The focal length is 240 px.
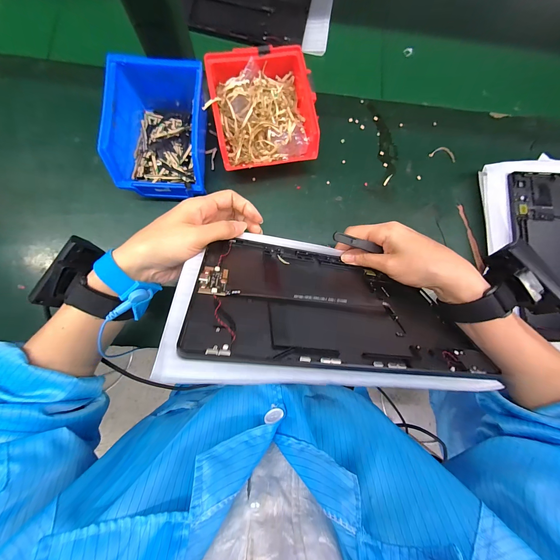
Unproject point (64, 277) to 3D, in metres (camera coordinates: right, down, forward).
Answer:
(-0.192, -0.003, 0.217)

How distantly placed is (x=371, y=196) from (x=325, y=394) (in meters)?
0.282

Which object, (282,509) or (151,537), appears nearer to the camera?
(151,537)

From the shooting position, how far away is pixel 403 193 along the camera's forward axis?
36.4 centimetres

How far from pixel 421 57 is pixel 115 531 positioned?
2.210ft

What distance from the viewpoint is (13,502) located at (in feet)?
0.517

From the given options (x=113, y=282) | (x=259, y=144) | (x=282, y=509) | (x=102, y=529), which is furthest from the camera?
(x=259, y=144)

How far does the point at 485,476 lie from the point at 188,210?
1.143 feet

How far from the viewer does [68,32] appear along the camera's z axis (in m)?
0.370

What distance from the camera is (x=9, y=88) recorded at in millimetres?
335

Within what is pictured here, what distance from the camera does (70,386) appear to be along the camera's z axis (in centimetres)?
21.7

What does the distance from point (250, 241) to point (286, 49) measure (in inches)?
9.78

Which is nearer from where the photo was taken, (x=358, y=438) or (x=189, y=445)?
(x=189, y=445)

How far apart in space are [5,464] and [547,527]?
370 millimetres

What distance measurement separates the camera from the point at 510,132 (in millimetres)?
386

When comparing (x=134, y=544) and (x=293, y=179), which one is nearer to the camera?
(x=134, y=544)

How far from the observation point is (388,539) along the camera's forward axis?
16.3 cm

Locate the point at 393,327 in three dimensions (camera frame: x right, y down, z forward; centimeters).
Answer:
(9.8, 4.0, 20.9)

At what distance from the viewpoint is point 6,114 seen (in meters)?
0.333

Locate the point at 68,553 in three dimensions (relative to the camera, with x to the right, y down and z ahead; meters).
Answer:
(-0.112, 0.146, 0.130)

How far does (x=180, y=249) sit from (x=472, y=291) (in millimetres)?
268

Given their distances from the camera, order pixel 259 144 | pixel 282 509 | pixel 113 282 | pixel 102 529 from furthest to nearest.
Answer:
pixel 259 144 > pixel 113 282 > pixel 282 509 > pixel 102 529

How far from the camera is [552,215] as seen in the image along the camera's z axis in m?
0.344
